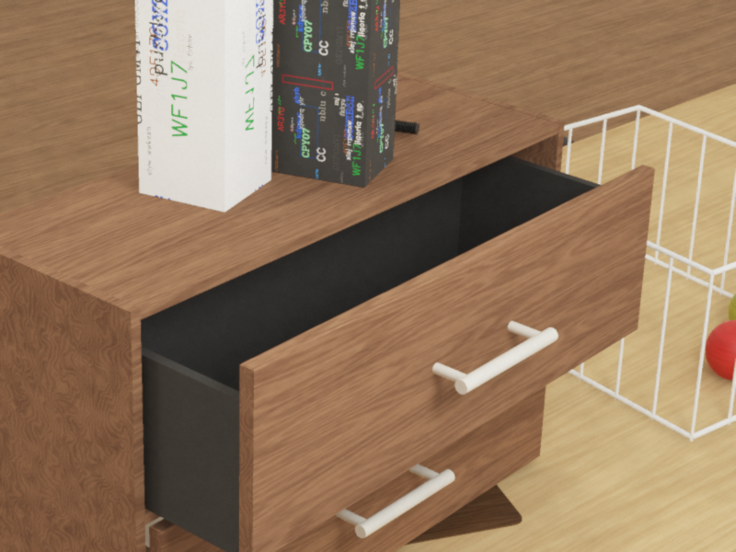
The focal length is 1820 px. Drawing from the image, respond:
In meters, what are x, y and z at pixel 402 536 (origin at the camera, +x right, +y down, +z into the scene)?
(0.028, 0.213, 1.482)

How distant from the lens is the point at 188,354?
1.353 meters

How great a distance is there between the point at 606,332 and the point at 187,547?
40.5cm

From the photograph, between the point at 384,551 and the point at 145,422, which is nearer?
the point at 145,422

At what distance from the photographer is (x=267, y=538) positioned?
118.5cm

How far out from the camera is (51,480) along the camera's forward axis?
127.8 cm

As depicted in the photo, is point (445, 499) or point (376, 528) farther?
point (445, 499)

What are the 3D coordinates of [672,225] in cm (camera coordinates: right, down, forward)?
(35.7, -5.9, 213.2)

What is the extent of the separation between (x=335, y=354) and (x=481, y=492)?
0.420 metres

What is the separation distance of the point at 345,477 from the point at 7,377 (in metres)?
0.249

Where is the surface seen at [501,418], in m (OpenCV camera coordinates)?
(0.114, 0.121, 1.550)

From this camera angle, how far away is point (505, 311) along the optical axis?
1333mm

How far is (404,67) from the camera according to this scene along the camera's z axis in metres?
4.748

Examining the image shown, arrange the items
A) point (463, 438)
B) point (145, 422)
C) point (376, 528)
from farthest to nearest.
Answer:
point (463, 438) > point (376, 528) > point (145, 422)

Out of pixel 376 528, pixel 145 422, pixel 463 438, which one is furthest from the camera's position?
pixel 463 438

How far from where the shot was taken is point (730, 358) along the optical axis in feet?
5.768

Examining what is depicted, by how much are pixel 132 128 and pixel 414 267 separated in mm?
2814

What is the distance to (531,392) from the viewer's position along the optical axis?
1400mm

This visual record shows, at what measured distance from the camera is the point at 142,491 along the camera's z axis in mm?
1224

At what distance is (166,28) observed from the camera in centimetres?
127.2

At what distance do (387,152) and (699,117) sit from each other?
1.165 metres

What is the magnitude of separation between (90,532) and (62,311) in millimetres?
166
